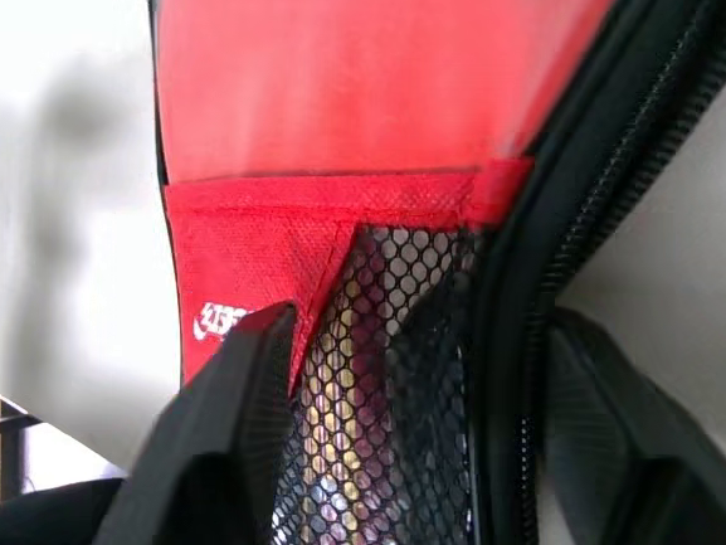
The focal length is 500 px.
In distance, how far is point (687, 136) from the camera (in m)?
0.078

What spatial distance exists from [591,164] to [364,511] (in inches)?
2.95

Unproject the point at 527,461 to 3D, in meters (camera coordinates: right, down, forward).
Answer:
(0.028, 0.032, 0.085)

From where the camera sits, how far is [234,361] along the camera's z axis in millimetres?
73

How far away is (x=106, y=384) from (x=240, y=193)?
0.141 metres

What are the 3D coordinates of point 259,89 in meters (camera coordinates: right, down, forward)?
(-0.027, -0.048, 0.128)

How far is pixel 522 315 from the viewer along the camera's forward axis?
0.081 meters

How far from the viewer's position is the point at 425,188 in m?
0.090

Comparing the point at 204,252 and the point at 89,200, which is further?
the point at 89,200

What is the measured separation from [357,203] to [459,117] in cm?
2.5

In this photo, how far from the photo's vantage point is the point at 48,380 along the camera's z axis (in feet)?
0.833

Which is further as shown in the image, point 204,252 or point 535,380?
point 204,252

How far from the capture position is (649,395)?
69 mm

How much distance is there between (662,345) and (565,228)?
27mm

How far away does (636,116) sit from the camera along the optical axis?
7.4cm

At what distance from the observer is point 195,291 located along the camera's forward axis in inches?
5.36

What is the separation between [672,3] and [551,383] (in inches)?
2.29

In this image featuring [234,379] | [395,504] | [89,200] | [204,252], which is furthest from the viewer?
[89,200]

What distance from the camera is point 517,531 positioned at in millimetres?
85

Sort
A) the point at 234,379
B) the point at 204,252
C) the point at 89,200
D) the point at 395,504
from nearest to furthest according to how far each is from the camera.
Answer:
the point at 234,379
the point at 395,504
the point at 204,252
the point at 89,200

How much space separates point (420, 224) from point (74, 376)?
0.217m

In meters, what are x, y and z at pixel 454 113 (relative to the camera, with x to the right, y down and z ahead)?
(0.017, -0.029, 0.092)
